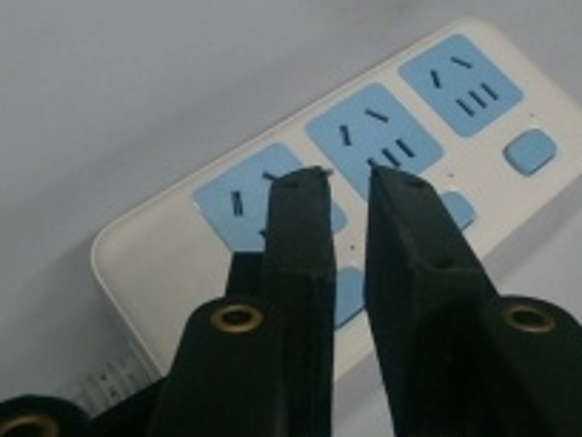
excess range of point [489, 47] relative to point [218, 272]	5.1 centimetres
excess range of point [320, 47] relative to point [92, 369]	6.3 centimetres
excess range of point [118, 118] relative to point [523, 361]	15.4 centimetres
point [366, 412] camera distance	19.0 centimetres
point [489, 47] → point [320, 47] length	6.5 centimetres
